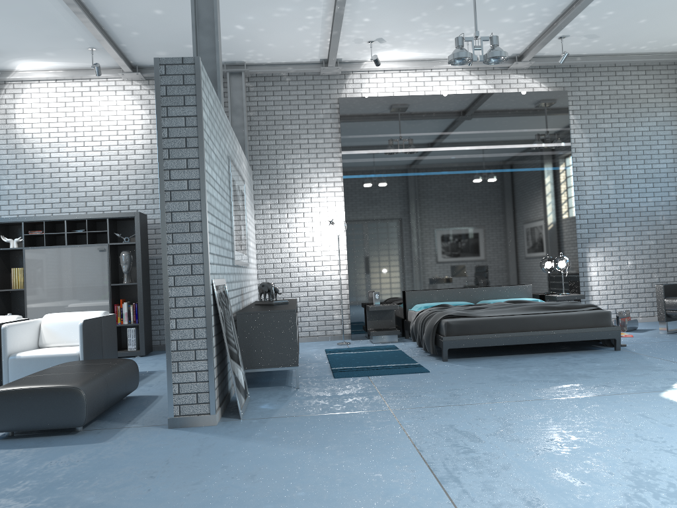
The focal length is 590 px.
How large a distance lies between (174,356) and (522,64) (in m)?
6.90

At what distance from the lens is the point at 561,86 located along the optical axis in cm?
885

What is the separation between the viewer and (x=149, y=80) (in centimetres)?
845

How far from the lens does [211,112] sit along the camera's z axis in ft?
14.7

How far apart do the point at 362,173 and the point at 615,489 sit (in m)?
6.39

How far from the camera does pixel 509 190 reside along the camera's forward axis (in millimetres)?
8578

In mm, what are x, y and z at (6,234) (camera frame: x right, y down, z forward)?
(-4509, -265, 7973)

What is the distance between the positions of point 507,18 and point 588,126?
2527 millimetres

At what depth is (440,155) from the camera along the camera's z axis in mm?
8535

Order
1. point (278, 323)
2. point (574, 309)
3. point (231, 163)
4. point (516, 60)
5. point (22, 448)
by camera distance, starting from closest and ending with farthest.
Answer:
point (22, 448) → point (278, 323) → point (231, 163) → point (574, 309) → point (516, 60)

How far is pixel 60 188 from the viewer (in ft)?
27.3

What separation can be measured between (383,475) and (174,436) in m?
1.53

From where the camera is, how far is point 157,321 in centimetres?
833

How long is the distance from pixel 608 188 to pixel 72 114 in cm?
794

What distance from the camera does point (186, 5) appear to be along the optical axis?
21.2 ft

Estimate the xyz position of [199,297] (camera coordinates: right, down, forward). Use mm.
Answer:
(-937, 296, 3949)

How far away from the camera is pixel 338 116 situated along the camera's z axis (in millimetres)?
8604

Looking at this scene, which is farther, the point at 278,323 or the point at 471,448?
the point at 278,323

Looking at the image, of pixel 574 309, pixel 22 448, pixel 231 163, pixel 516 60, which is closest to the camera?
pixel 22 448

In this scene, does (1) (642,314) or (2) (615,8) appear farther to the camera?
(1) (642,314)

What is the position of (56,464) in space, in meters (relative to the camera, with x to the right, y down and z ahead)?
(-1.56, 1.16, 3.24)

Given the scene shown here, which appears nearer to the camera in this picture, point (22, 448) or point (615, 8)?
point (22, 448)

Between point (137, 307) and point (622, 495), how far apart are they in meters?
6.61
